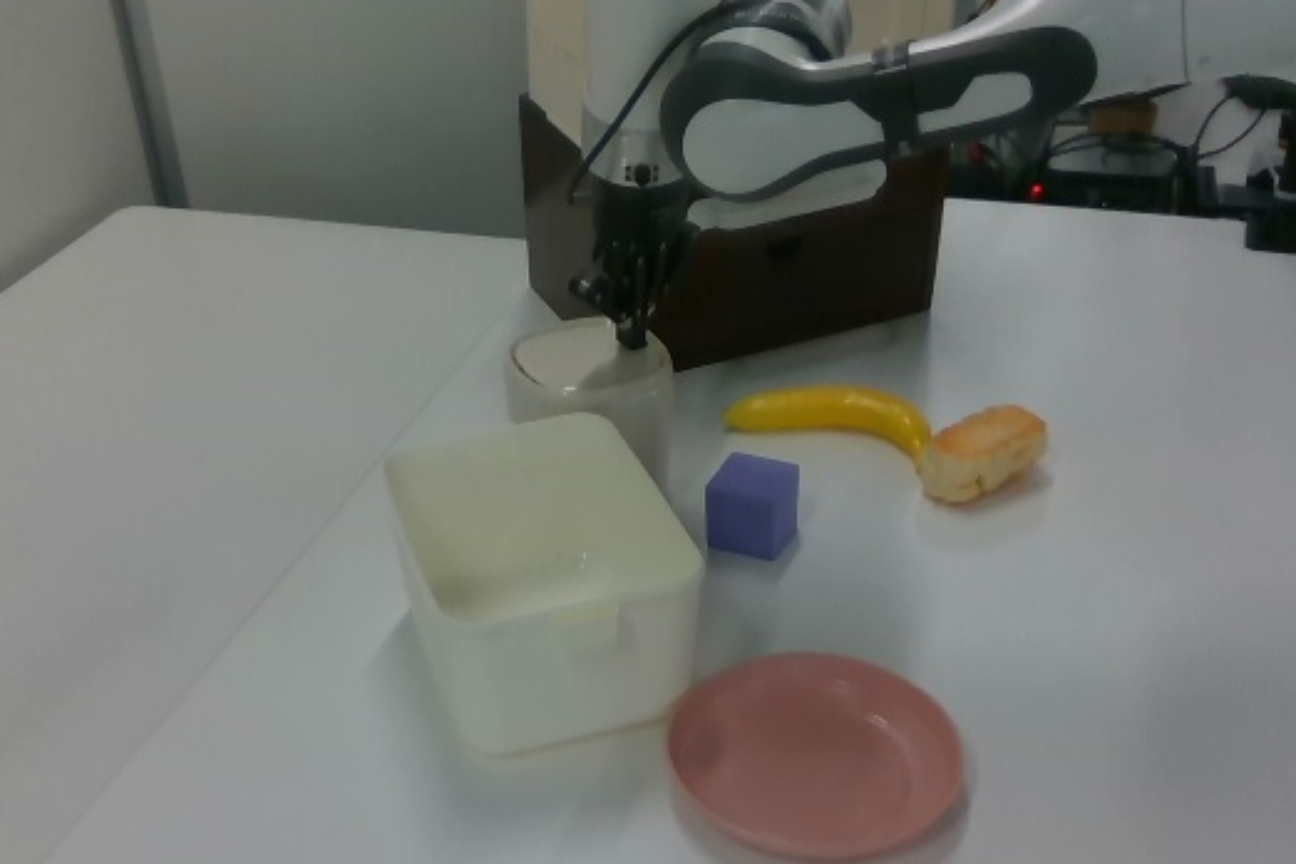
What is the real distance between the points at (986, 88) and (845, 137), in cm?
8.7
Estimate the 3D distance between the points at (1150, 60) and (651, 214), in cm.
36.0
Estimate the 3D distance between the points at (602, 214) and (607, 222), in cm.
0.7
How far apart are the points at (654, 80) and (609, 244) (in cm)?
15.1
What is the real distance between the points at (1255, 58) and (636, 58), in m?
0.38
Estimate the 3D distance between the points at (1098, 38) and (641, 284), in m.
0.40
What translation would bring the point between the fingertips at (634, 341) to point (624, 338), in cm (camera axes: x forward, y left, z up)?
-1.4, 0.9, 0.0
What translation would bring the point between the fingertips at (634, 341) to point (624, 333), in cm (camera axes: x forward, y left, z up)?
-2.2, 1.0, 0.3
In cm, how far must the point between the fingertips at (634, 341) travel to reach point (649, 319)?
3.1
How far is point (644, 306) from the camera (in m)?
1.24
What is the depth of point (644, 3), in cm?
99.2
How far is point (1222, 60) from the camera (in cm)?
88.5
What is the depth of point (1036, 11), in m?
0.88
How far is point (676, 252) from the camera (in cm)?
122.5
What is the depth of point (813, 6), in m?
0.99
